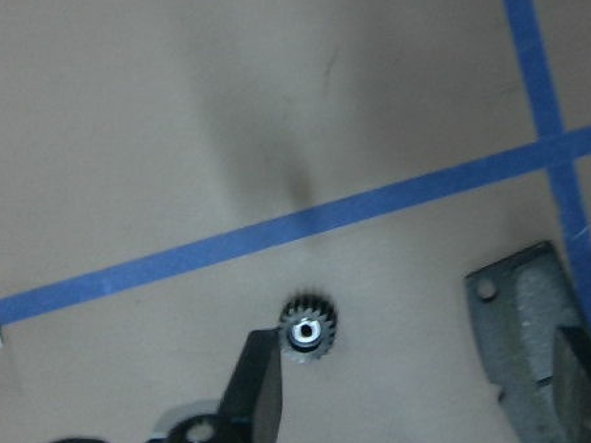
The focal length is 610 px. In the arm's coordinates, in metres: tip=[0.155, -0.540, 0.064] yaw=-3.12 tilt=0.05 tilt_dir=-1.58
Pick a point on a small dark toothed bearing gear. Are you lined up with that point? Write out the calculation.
Small dark toothed bearing gear: at (307, 317)
Where the gripper would land: (402, 279)
Gap right in the picture ≈ -0.034 m
Gap up in the picture ≈ -0.011 m
Picture right, in the arm's axes = (cos(yaw), sin(yaw)) = (cos(-3.12), sin(-3.12)) = (-1.000, -0.022)
Picture up, in the arm's axes = (-sin(yaw), cos(yaw)) = (0.022, -1.000)
Move = gap right × picture right + gap up × picture up = -0.034 × (-1.000, -0.022) + (-0.011) × (0.022, -1.000) = (0.034, 0.012) m
New position = tip + move = (0.155, -0.540) + (0.034, 0.012) = (0.189, -0.528) m
Distance to move = √(0.034² + 0.012²) = 0.036 m
Lined up (within 0.02 m)? 0.036 ≥ 0.02, so no
